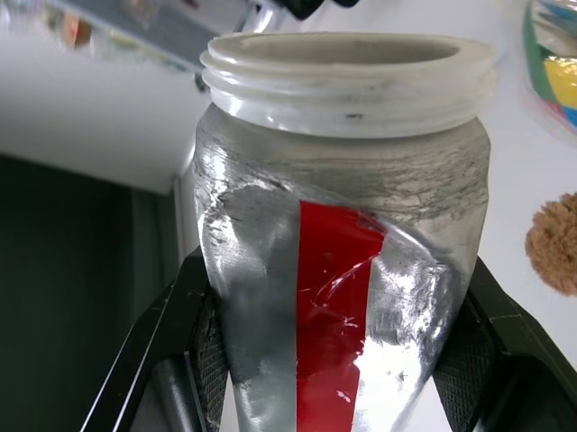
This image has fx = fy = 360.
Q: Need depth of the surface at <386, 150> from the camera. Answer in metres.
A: The depth is 0.05 m.
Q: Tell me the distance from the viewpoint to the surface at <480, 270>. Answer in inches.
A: Depth: 3 in.
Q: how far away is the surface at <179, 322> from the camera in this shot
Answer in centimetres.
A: 6 cm.
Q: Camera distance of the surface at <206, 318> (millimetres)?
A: Maybe 67 mm.
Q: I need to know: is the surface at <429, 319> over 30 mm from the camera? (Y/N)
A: Y.
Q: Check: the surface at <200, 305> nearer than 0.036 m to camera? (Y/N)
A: N.
